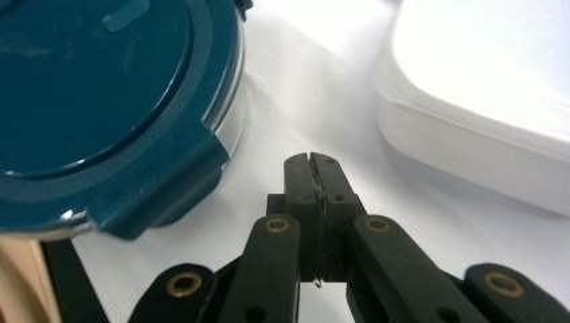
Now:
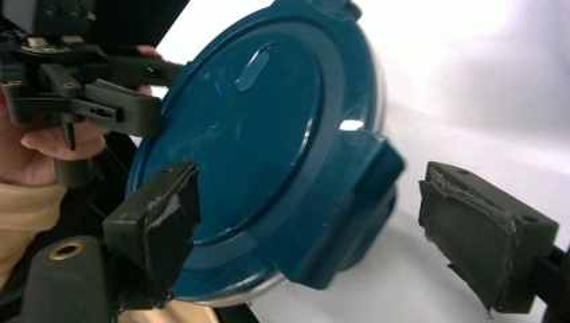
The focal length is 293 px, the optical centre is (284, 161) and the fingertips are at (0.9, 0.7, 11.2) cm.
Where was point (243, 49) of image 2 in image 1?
out of view
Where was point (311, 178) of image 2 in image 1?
[146, 145]
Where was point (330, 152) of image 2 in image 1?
[169, 130]
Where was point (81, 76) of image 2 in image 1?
out of view
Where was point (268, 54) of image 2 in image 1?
[149, 2]
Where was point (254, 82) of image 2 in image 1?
[126, 26]
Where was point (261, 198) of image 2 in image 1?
[92, 148]
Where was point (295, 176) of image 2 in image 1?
[134, 139]
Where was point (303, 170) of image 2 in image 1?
[142, 136]
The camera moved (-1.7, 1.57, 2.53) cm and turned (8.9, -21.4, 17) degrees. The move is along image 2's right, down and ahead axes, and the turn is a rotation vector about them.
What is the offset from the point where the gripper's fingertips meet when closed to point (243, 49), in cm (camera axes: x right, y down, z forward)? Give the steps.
Same point in image 1: out of view, so can't triangulate
Depth by eye ~ 15.3 cm
Right of the camera = (x - centre x) * depth / focal length = (243 - 284) * 15.3 / 293 = -2.1 cm
Down from the camera = (y - centre y) * depth / focal length = (49 - 161) * 15.3 / 293 = -5.8 cm
From the fingertips = (right, down, depth) - fingertips = (-2.1, -5.8, 15.3) - (0.9, 0.7, 11.2) = (-3.0, -6.5, 4.1) cm
Is that point where the fingertips would close? no
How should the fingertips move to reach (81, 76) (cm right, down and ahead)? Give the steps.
Same point in image 1: out of view, so can't triangulate
Depth by eye ~ 19.4 cm
Right of the camera ~ -13.6 cm
Down from the camera ~ -5.7 cm
From the fingertips = (right, down, depth) - fingertips = (-13.6, -5.7, 19.4) - (0.9, 0.7, 11.2) = (-14.5, -6.4, 8.2) cm
Is that point where the fingertips would close? no
